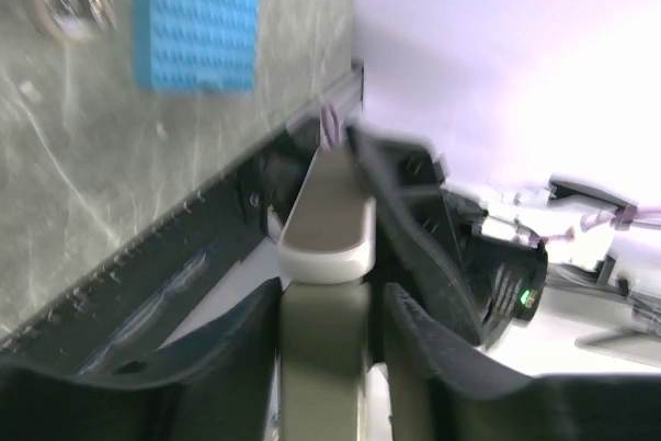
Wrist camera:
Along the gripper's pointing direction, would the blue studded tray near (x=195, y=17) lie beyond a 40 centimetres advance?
no
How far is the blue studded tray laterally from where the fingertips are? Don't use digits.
eleven centimetres left
